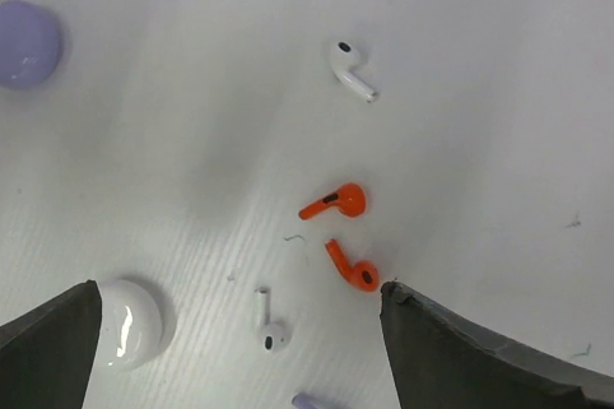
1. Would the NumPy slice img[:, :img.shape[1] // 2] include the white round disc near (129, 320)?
yes
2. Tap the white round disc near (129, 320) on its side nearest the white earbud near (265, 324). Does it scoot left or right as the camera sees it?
left
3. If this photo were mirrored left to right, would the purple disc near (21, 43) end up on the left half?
no
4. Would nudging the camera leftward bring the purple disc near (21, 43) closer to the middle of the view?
yes
